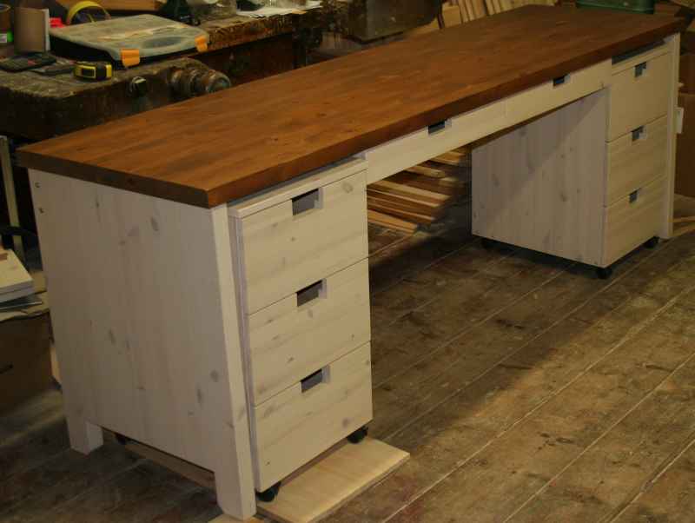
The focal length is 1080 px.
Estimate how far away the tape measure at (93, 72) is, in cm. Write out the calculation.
Edge pixels: (73, 71), (112, 71)
Real span across the view ≈ 10.4 cm
Span in pixels = 112 − 73 = 39 px
Distance from the camera = focal length × real span ÷ span in pixels = 1080 × 10.4 ÷ 39 = 288.0 cm
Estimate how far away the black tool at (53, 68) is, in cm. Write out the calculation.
Edge pixels: (31, 70), (74, 63)
Real span across the view ≈ 12.2 cm
Span in pixels = √((74 − 31)² + (70 − 63)²) = 44 px
Distance from the camera = focal length × real span ÷ span in pixels = 1080 × 12.2 ÷ 44 = 299.5 cm
